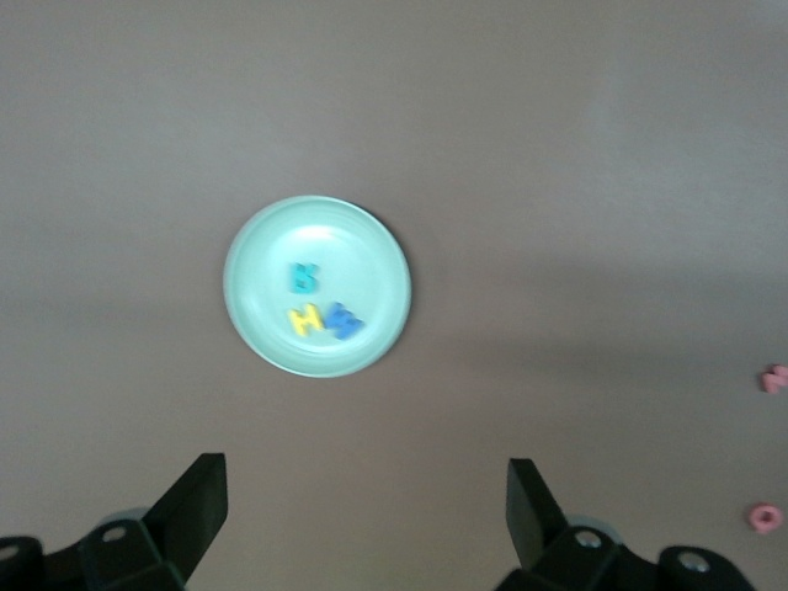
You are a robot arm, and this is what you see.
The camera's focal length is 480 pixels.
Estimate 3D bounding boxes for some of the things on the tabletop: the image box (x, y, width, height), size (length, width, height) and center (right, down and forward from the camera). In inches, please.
turquoise plate: [224, 196, 187, 181]; [7.8, 7.6, 0.9]; [-3.3, -0.3, 21.0] in

